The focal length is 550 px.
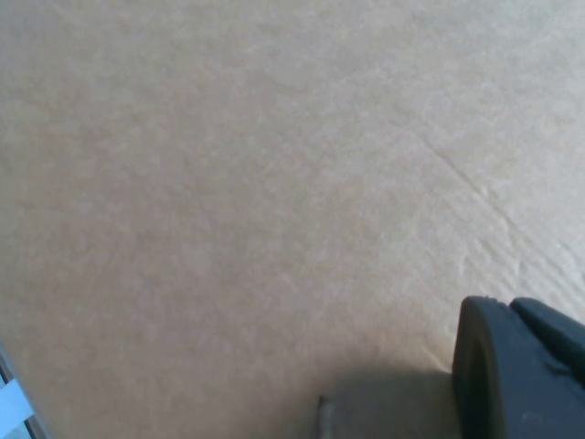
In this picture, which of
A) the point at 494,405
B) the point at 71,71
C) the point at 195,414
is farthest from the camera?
the point at 71,71

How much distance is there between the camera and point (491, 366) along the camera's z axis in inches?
3.55

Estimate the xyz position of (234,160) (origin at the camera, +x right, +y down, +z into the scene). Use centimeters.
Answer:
(-1.8, -1.9, 16.5)

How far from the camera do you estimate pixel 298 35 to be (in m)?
0.195

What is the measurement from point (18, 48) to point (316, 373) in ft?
0.455

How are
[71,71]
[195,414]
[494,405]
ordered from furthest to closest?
[71,71]
[195,414]
[494,405]

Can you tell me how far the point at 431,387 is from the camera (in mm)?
136

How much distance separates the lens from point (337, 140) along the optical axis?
0.565ft

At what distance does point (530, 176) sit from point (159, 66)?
0.400 ft

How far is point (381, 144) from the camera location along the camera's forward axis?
17.3 centimetres

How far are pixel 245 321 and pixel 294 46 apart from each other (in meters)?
0.101

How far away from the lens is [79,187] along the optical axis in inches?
6.09

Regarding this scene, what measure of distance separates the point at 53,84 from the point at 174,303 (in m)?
0.083

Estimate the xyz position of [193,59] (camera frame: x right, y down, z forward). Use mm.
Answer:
(-33, -54, 184)

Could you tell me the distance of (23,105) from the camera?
0.168m

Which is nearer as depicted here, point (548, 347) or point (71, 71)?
point (548, 347)

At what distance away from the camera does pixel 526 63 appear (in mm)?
198

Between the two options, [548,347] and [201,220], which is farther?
[201,220]

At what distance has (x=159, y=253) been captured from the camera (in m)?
0.147

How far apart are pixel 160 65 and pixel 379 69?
0.239ft

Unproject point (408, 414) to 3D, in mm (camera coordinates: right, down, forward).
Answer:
(27, 45, 132)

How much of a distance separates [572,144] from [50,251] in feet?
0.521
